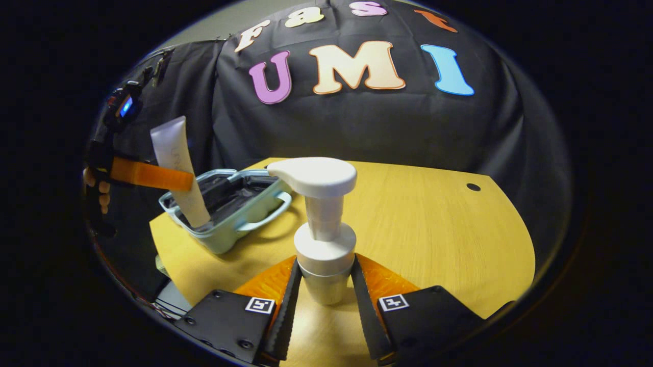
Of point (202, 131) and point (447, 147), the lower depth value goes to point (447, 147).
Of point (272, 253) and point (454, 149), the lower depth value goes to point (272, 253).
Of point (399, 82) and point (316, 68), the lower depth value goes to point (399, 82).
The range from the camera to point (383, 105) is 51.9 centimeters.
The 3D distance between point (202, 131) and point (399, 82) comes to 120.1 centimeters.
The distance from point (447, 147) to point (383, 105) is 31.3 centimeters.
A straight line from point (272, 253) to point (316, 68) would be 76.4 centimeters long.
